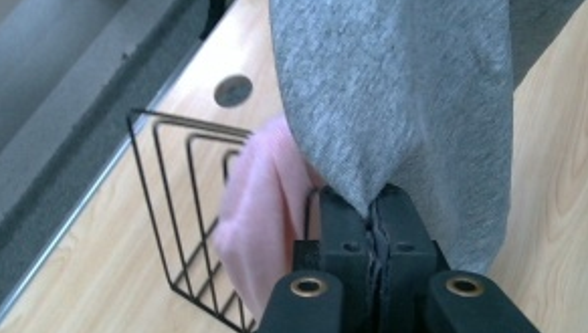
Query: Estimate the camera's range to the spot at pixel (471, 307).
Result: 6.3 centimeters
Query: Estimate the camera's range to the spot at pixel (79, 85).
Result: 153.8 centimeters
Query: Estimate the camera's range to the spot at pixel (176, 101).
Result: 56.0 centimeters
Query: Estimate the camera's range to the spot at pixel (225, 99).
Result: 54.4 centimeters
